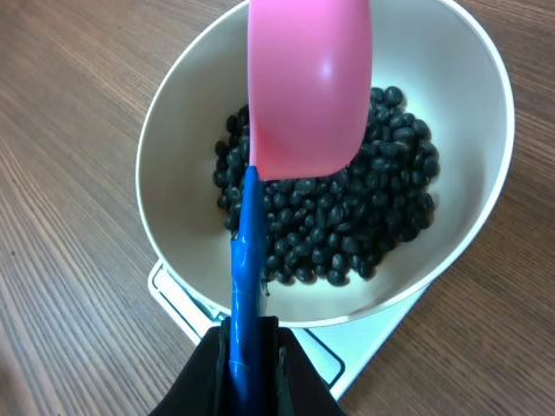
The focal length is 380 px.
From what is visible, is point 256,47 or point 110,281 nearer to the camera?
point 256,47

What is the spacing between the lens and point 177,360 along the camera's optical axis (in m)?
0.269

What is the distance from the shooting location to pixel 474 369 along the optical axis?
20.9 centimetres

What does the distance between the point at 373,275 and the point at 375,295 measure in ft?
0.059

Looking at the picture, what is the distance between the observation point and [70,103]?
389 millimetres

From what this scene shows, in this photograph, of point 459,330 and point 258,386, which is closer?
point 258,386

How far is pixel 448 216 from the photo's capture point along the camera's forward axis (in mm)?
179

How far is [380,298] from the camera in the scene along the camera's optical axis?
0.162 meters

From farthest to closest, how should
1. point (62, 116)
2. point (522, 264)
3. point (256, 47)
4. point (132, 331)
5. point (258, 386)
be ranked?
point (62, 116), point (132, 331), point (522, 264), point (256, 47), point (258, 386)

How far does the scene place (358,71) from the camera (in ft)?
0.365

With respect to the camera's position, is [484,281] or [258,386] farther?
[484,281]

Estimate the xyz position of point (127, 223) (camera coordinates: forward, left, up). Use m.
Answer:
(0.318, 0.129, -0.014)

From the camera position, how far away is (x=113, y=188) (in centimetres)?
33.4

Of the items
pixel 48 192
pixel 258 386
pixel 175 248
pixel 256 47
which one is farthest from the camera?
pixel 48 192

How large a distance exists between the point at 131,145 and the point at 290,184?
198 mm

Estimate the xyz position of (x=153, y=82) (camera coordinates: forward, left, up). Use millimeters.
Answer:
(353, 118, 120)

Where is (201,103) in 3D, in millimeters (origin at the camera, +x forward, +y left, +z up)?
(220, 45, 61)

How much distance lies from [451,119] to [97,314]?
0.292 meters

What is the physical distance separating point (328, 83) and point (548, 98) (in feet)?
0.635

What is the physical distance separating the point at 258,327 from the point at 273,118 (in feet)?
0.204

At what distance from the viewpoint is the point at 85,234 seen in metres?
0.332

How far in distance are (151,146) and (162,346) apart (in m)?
0.157

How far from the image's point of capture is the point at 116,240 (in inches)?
12.51
